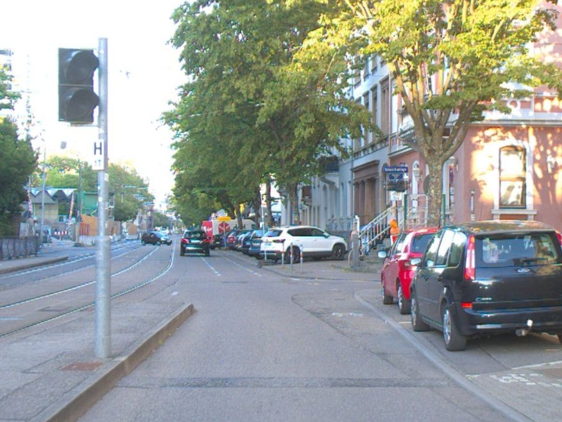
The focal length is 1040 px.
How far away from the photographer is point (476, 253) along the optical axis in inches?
510

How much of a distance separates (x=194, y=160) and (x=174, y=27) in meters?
30.6

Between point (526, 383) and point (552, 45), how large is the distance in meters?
26.5

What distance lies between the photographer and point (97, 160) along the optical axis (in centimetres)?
1096

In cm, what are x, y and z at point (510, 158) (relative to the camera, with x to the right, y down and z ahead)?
(784, -172, 3501)

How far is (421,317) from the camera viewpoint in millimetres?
15621

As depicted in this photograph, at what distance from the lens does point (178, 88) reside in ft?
201

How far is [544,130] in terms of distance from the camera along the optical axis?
1370 inches

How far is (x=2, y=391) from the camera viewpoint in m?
8.74

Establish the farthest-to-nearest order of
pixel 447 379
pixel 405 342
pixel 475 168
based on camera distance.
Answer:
pixel 475 168 → pixel 405 342 → pixel 447 379

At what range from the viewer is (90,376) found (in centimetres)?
971

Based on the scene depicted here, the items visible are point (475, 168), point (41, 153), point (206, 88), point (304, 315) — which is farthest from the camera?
point (41, 153)

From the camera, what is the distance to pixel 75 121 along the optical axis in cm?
1105

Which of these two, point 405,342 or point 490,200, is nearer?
point 405,342

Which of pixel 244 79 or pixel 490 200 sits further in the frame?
pixel 244 79

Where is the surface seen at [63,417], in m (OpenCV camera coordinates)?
(-1.63, 1.48, 7.84)

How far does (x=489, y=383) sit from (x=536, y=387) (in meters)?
0.57

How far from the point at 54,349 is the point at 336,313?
8.50 m

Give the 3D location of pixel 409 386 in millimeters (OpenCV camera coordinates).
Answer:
(1287, 1670, 10293)

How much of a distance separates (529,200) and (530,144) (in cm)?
181

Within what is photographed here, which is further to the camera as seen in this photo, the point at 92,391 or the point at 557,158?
the point at 557,158

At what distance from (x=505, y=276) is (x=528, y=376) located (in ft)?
6.98

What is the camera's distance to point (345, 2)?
24875 millimetres
